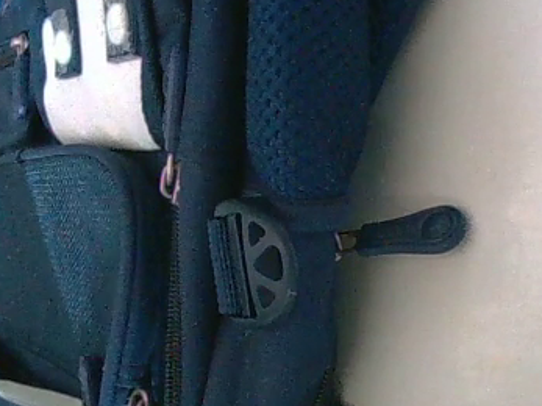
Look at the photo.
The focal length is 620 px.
Q1. Depth estimate for the spot at (222, 233), please.
A1. approx. 15.1 cm

Q2. Out of the spot at (160, 213) and the spot at (324, 266), which is closer in?
A2. the spot at (324, 266)

Q3. What distance separates the spot at (241, 356) from the camera?
A3. approx. 15.5 cm

Q4. Tell me the distance between the spot at (320, 180) and the spot at (222, 233).
A4. approx. 2.8 cm

Q5. the spot at (33, 359) further from lens than the spot at (378, 66)
A5. yes

